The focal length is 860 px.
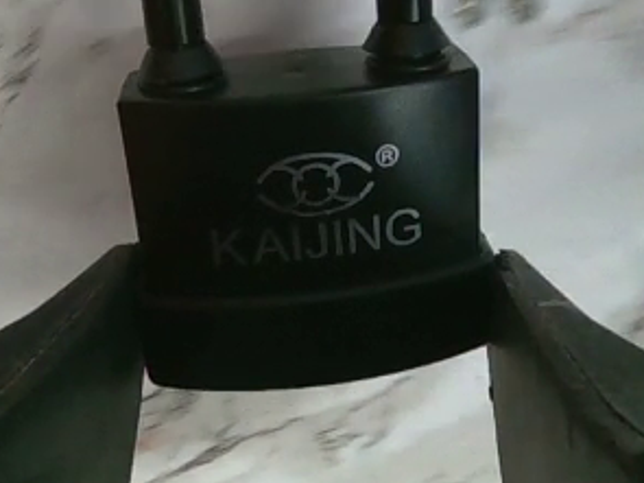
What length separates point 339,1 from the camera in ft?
0.517

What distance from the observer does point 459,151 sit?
0.412 feet

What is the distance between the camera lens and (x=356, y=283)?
5.08 inches

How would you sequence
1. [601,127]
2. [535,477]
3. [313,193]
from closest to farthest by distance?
[535,477], [313,193], [601,127]

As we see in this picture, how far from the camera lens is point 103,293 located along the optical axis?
0.119 m

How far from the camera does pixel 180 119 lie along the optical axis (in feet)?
0.391

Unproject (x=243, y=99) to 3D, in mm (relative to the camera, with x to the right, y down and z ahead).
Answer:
(-11, -20, 117)

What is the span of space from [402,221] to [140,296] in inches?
1.61

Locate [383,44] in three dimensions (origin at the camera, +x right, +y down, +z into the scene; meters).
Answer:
(0.009, -0.029, 0.123)

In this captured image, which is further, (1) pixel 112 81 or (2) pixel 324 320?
(1) pixel 112 81

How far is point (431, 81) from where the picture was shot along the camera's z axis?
0.119m

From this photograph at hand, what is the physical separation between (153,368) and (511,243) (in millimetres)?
94

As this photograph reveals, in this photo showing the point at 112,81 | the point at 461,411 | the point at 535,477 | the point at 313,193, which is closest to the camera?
the point at 535,477

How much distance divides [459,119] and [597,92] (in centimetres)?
6.9

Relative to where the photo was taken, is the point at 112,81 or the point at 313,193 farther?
the point at 112,81

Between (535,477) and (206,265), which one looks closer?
(535,477)

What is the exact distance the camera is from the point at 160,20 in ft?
0.388

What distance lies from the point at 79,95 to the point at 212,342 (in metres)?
0.057

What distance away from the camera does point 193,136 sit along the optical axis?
0.119 meters

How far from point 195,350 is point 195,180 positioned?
0.091ft

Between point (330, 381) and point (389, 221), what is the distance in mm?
28

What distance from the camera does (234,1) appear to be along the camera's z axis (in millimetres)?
154

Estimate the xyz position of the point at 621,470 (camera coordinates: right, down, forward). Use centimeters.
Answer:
(2.4, 1.8, 6.8)
